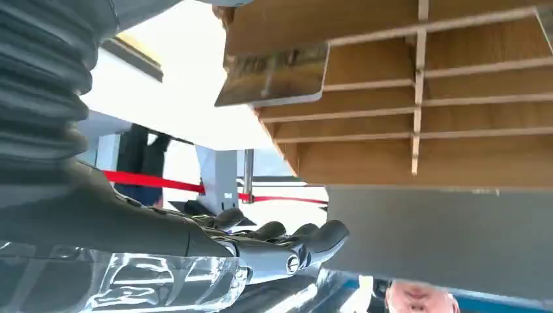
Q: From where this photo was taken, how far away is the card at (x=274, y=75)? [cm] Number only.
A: 14.2
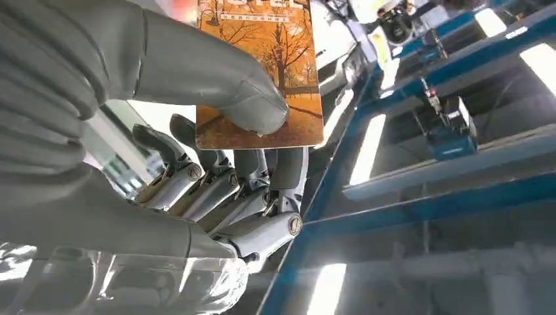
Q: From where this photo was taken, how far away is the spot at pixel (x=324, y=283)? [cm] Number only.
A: 205.8
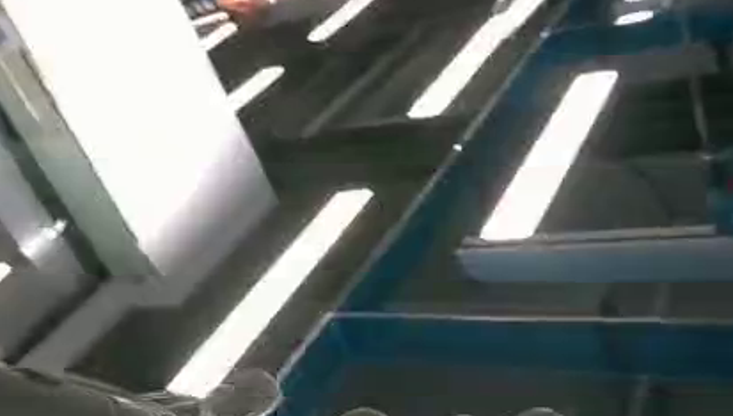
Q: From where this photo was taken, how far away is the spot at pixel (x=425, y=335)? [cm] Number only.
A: 255.6
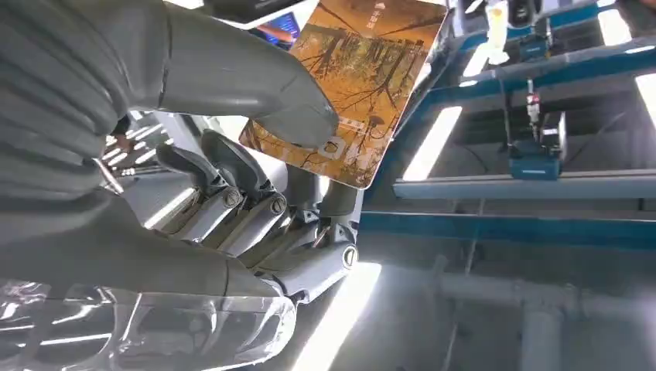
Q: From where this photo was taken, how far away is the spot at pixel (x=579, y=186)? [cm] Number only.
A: 204.3
